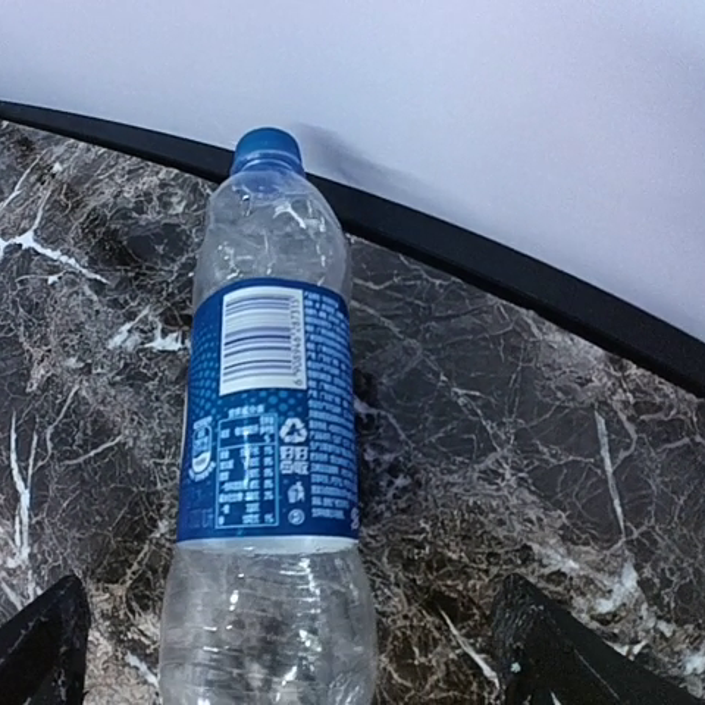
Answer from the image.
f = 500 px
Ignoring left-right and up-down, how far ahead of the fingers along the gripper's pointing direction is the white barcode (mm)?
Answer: 75mm.
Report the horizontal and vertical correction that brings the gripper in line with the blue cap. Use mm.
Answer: Left by 10mm / up by 81mm.
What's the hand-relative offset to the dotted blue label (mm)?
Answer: Left by 6mm / up by 8mm / forward by 45mm.
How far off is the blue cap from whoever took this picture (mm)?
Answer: 191mm.
